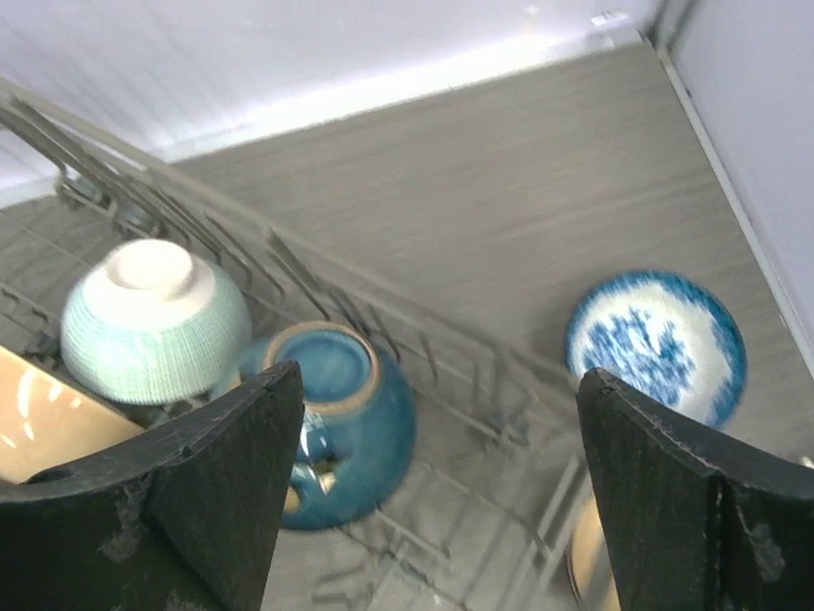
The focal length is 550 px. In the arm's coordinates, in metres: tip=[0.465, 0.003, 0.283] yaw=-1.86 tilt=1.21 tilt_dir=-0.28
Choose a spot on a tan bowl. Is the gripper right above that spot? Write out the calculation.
Tan bowl: pixel (13, 423)
Spot straight below the gripper: (453, 458)
Offset right in the image ≈ -0.235 m
Offset up in the image ≈ 0.008 m
Image right, in the arm's axes = (cos(yaw), sin(yaw)) = (cos(-1.86), sin(-1.86)) = (-0.285, -0.958)
Image up, in the arm's axes = (-sin(yaw), cos(yaw)) = (0.958, -0.285)
Move = offset right × image right + offset up × image up = -0.235 × (-0.285, -0.958) + 0.008 × (0.958, -0.285) = (0.075, 0.223) m
New position = tip + move = (0.465, 0.003) + (0.075, 0.223) = (0.540, 0.226) m
Length of the move = √(0.075² + 0.223²) = 0.235 m
Lined up (within 0.02 m)? 0.235 ≥ 0.02, so no
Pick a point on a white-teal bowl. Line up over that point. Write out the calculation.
White-teal bowl: pixel (154, 330)
Spot straight below the gripper: (453, 458)
Offset right in the image ≈ -0.167 m
Offset up in the image ≈ 0.061 m
Image right, in the arm's axes = (cos(yaw), sin(yaw)) = (cos(-1.86), sin(-1.86)) = (-0.285, -0.958)
Image up, in the arm's axes = (-sin(yaw), cos(yaw)) = (0.958, -0.285)
Move = offset right × image right + offset up × image up = -0.167 × (-0.285, -0.958) + 0.061 × (0.958, -0.285) = (0.106, 0.143) m
New position = tip + move = (0.465, 0.003) + (0.106, 0.143) = (0.571, 0.146) m
Length of the move = √(0.106² + 0.143²) = 0.178 m
Lined up before moving (within 0.02 m)? 0.178 ≥ 0.02, so no
